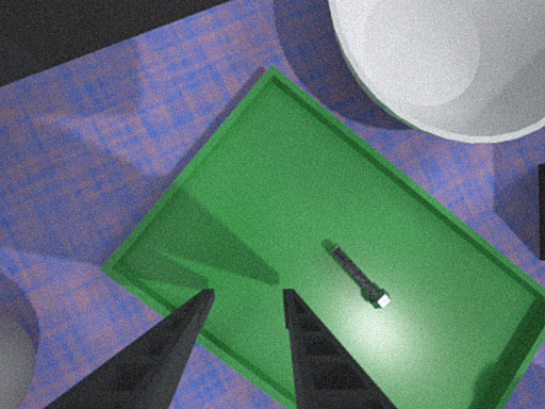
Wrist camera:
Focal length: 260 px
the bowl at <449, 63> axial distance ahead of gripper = 4 centimeters.
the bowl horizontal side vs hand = Right.
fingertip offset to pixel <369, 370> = Right 6 centimeters / down 5 centimeters / forward 1 centimeter.
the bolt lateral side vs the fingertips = Right.
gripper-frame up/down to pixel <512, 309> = Down 2 centimeters.
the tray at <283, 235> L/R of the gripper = Right.
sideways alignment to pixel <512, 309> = Right 15 centimeters.
